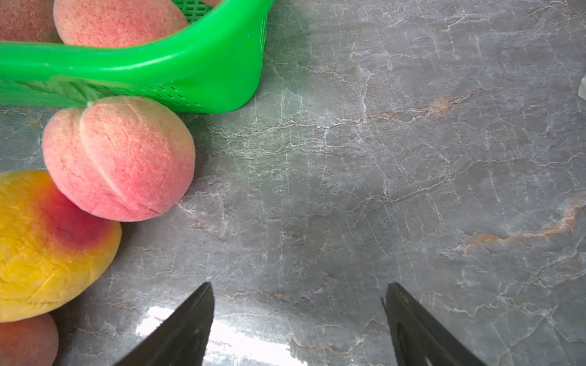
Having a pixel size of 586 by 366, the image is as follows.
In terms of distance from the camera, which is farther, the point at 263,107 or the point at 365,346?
the point at 263,107

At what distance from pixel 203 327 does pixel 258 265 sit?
65mm

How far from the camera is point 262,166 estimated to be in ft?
0.553

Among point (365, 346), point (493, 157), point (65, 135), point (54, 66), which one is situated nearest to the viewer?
point (54, 66)

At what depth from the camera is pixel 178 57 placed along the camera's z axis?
0.081 metres

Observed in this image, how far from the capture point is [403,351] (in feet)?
0.281

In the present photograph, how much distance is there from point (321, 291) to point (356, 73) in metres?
0.168

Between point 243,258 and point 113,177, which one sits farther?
point 243,258

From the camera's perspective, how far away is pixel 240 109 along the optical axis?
18.1 centimetres

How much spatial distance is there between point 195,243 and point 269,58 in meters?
0.163

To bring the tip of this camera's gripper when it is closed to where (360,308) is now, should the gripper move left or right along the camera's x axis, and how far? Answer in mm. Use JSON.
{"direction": "right", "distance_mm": 43}

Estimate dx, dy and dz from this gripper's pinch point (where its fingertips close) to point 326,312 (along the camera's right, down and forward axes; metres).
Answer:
(0.020, 0.036, 0.048)

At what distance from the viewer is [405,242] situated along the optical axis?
0.149m

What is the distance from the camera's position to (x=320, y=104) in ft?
0.581

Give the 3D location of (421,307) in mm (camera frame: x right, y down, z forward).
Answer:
(50, 48, 82)

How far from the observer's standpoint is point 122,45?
122 millimetres

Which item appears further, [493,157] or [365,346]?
[493,157]

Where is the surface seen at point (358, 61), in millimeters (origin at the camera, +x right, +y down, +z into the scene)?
(55, -98, 184)

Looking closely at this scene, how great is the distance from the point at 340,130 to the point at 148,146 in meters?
0.133

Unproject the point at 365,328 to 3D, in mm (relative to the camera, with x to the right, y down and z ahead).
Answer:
(46, 95, 139)

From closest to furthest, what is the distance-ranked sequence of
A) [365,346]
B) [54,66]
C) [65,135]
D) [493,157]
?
[54,66], [65,135], [365,346], [493,157]

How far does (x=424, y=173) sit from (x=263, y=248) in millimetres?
134

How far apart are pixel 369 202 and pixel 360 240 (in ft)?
0.089

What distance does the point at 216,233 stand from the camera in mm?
159

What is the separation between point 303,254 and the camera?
5.99 inches

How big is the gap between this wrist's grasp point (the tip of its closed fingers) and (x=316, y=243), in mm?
60

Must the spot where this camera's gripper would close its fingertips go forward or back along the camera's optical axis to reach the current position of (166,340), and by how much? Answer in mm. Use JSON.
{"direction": "back", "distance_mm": 29}
